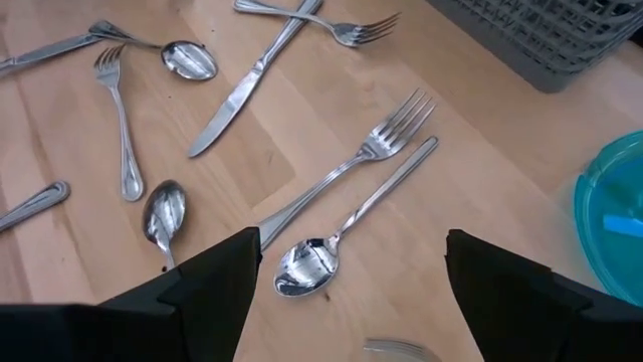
If the robot picked up the knife at (231, 107), which horizontal direction would it need to carry it to reach the fork at (108, 61)?

left

How should the gripper move laterally to back off from the silver utensil at (308, 262): to the right or to the left?

right

With the silver utensil at (308, 262) as reference, answer right or left: where is the spoon at (164, 212) in the image?

left

To bring the silver utensil at (308, 262) over to the fork at (108, 61), does the robot need to move it down or up in the image?

up

Compared with the fork at (108, 61), is the silver utensil at (308, 262) farther from the camera or closer to it?

closer

Should the knife at (231, 107) go down or up in the frame in order to reach the silver utensil at (308, 262)?

down

